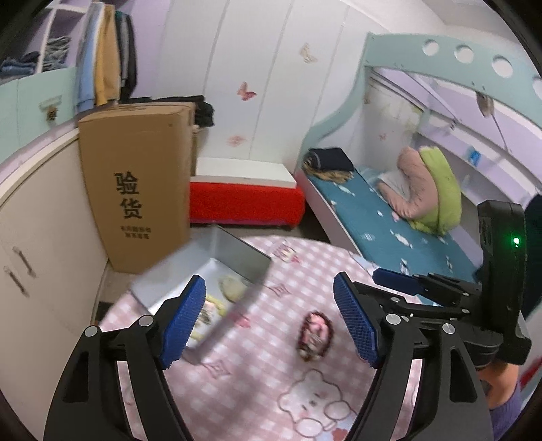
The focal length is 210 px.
Tell me the distance from the viewpoint to pixel <104, 157>.
A) 57.9 cm B) 107.5 cm
A
Which is closest to the camera between pixel <330, 147> and the pink checked tabletop at <257, 389>?
A) the pink checked tabletop at <257, 389> B) pixel <330, 147>
A
what is distance of the grey metal box at <210, 271> to the camera
A) 29.6 cm B) 19.4 cm C) 12.7 cm
A
Less than 400 cm from the camera: is that where pixel <381, 127> is?
A) No B) Yes
B
What's the range from the camera to pixel <239, 46>?
A) 95.3 cm B) 264.1 cm C) 158.6 cm
A
How far from the camera would you say pixel <374, 200> is?
A) 66.1 cm B) 15.4 cm C) 136.7 cm D) 31.9 cm
C
